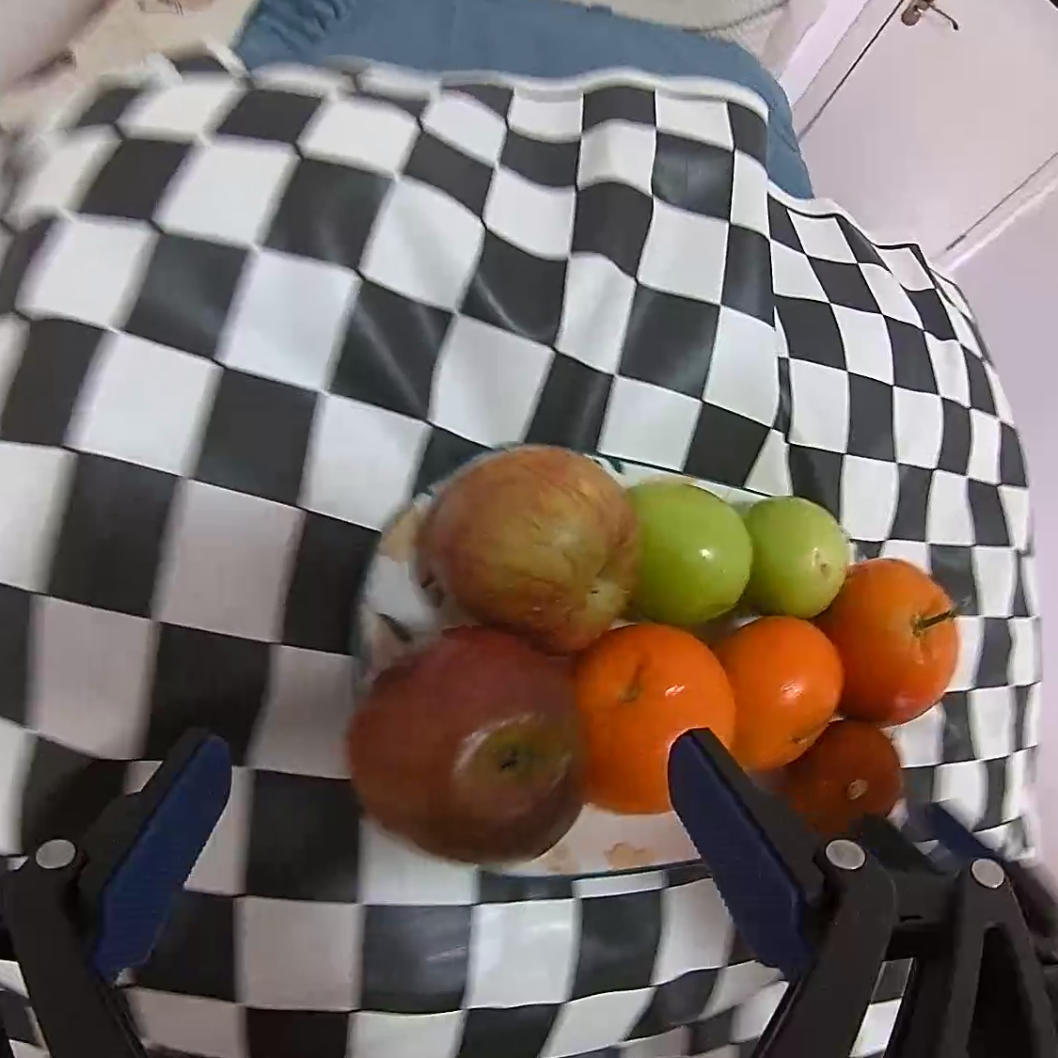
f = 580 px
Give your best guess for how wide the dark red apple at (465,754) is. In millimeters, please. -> About 59 mm across.
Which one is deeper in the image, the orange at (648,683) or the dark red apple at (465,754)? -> That's the orange.
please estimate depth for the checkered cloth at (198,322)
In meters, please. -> Maybe 0.173 m.
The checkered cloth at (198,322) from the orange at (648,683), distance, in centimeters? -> That's roughly 19.1 cm.
